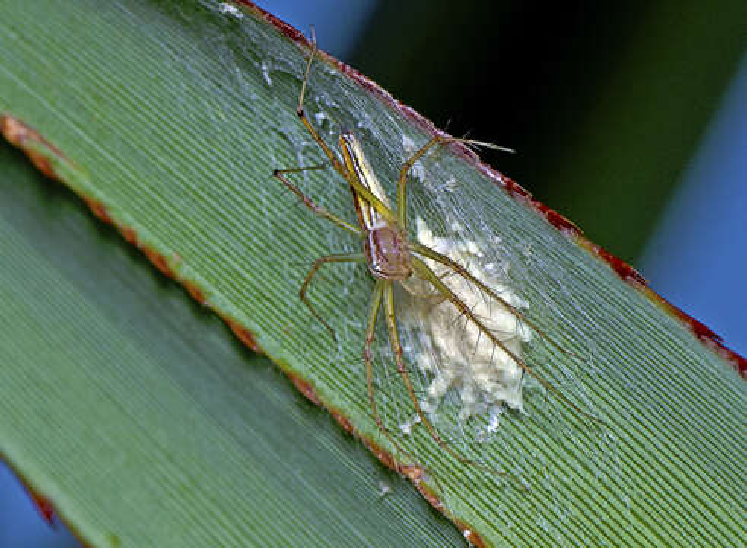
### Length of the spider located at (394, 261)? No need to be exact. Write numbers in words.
Three centimetres

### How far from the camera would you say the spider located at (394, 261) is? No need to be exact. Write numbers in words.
Seven centimetres

